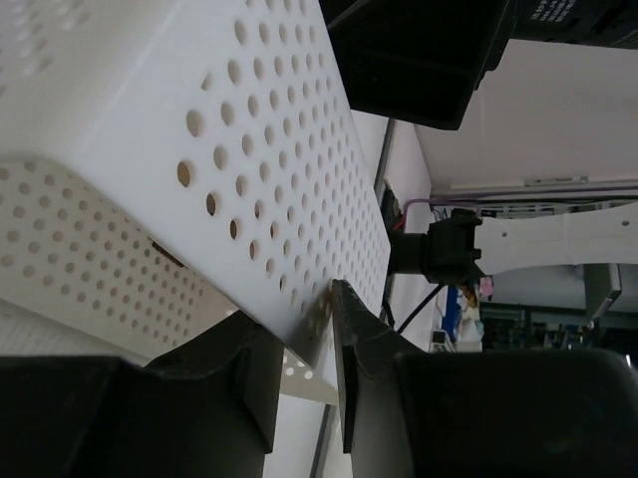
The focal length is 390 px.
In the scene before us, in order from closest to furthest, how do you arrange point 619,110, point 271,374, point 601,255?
1. point 271,374
2. point 601,255
3. point 619,110

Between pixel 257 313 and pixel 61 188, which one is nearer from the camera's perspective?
pixel 257 313

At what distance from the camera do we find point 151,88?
2.43 inches

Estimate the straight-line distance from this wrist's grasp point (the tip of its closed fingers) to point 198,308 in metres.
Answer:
0.14

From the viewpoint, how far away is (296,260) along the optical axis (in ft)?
0.40

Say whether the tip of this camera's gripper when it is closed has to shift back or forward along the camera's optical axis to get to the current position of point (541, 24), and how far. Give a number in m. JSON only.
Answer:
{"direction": "forward", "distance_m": 0.026}

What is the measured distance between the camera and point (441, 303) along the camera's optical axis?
1031 millimetres

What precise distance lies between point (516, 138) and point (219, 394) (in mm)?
802

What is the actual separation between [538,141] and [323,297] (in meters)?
0.74

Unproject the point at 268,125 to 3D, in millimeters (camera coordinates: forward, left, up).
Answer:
(97, 13, 29)

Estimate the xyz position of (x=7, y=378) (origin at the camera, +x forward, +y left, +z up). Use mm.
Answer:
(33, 27, -11)

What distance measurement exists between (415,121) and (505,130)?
0.66 metres

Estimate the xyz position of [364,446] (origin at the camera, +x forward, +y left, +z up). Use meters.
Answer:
(0.066, -0.007, -0.034)

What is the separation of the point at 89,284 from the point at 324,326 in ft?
0.42

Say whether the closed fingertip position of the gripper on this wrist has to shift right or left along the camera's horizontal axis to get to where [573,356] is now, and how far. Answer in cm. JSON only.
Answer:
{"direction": "right", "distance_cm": 2.8}

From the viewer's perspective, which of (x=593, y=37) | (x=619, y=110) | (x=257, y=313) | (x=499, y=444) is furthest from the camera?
(x=619, y=110)

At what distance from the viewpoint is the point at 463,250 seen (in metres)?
0.50

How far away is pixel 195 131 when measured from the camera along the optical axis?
0.07 meters

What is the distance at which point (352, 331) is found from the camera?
0.09 meters

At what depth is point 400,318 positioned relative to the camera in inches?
27.18

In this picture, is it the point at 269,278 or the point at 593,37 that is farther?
the point at 593,37

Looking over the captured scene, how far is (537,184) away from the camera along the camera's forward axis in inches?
31.98

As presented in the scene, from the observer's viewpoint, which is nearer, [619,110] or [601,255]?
[601,255]

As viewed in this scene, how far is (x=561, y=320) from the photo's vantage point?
548.0 centimetres

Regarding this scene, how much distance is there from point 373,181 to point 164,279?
39.5cm

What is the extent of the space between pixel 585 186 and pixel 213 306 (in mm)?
793

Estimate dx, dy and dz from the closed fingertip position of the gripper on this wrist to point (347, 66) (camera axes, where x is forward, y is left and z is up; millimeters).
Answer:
(6, -16, 88)
